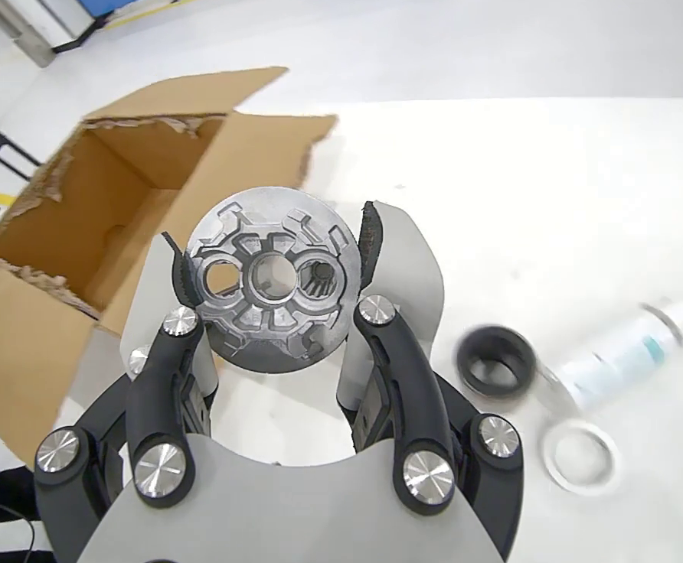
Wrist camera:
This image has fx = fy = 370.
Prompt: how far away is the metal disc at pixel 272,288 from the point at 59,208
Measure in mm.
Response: About 516 mm apart.

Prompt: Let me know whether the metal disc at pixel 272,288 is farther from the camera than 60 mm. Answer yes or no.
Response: yes

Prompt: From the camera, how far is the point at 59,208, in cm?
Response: About 47 cm.

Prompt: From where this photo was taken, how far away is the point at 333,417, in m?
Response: It's about 0.36 m away.

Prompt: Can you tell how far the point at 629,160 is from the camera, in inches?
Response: The depth is 14 in.

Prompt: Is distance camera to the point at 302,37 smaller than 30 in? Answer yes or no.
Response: no

